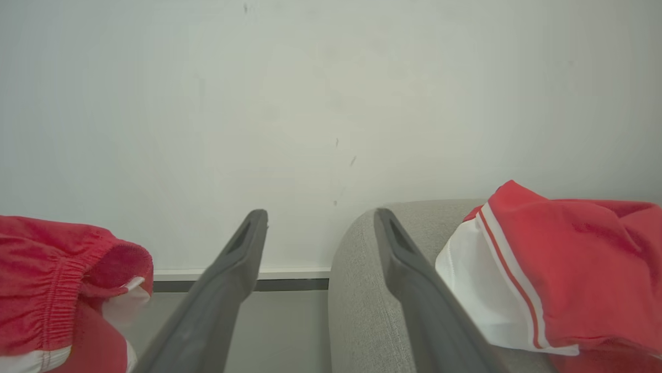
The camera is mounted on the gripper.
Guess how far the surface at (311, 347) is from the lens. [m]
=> The depth is 0.526 metres.
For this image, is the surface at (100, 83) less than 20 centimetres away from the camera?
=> no
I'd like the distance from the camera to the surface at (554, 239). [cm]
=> That's 17.5 centimetres.
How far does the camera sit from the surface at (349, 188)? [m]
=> 0.545 metres.
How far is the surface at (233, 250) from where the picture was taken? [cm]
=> Its depth is about 8.8 centimetres.
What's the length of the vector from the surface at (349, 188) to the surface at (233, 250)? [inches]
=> Close to 18.2 inches.
